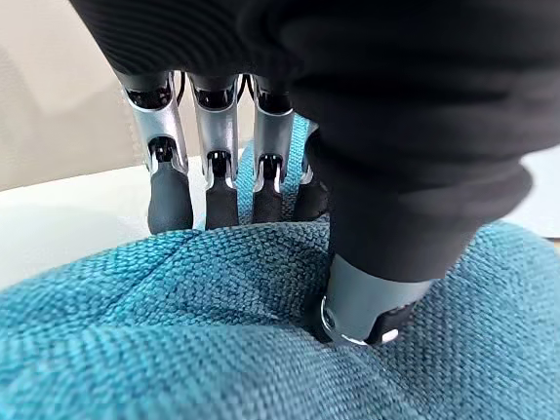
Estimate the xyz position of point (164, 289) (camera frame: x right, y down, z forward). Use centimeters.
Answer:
(-3.2, 2.2, 8.2)

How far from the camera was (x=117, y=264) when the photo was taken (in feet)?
0.273

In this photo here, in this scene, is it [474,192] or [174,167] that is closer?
[474,192]

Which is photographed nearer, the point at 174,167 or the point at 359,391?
the point at 359,391

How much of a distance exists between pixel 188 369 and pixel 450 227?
63 millimetres

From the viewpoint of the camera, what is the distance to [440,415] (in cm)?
8.1

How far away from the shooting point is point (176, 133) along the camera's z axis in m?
0.127

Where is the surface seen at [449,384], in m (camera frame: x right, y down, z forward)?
(0.048, 0.050, 0.084)

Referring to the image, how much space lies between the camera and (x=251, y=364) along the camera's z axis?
6.8 centimetres

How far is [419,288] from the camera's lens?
0.251ft

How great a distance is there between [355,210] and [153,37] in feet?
0.211

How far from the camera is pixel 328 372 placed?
7.9cm

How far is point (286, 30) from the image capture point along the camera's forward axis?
0.055 m

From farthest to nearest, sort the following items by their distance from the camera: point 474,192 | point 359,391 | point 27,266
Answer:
point 27,266 > point 359,391 > point 474,192

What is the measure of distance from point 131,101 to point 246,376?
0.346ft

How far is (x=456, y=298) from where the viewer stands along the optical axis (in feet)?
0.320

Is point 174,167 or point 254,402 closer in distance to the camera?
point 254,402

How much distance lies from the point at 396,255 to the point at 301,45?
5.0cm

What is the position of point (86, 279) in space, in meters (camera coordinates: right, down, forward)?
(-0.052, 0.019, 0.080)

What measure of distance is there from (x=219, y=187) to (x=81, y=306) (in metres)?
0.087

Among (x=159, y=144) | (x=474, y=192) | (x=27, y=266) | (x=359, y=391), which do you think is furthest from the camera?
(x=27, y=266)

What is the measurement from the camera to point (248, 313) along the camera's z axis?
8.7 cm

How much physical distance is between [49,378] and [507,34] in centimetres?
9.9
